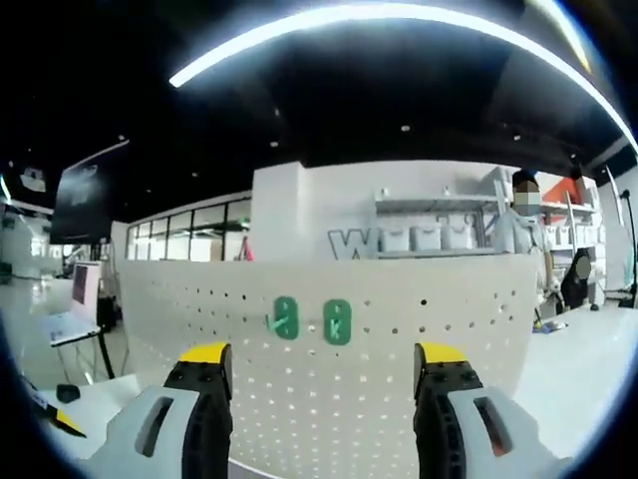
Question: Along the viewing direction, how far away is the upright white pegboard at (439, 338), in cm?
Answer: Roughly 16.0 cm.

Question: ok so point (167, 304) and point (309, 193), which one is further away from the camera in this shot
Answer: Point (309, 193).

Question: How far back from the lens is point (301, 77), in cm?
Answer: 148.0 cm from the camera.

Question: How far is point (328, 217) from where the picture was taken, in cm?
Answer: Somewhere near 279.3 cm.

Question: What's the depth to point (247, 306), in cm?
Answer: It's about 21.1 cm away.

